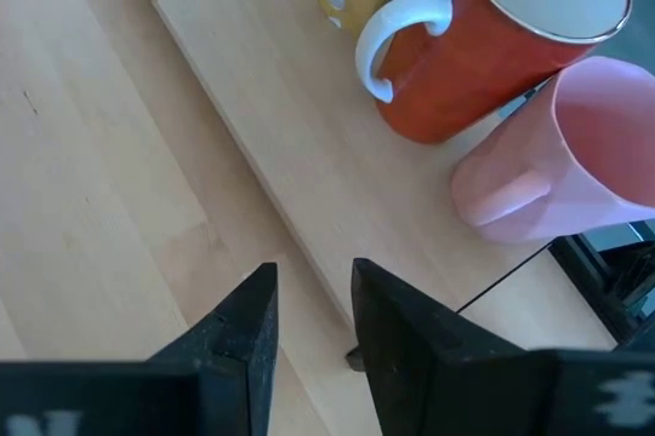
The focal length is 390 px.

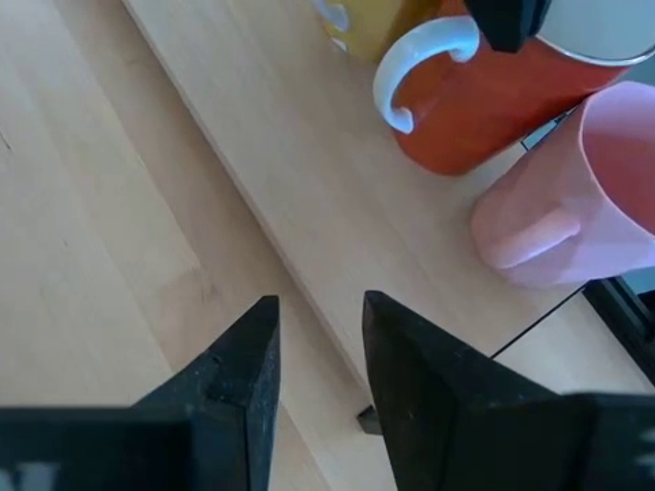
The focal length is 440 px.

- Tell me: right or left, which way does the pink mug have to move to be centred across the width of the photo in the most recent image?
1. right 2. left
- 2. left
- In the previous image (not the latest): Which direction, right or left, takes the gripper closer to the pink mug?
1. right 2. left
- 1. right
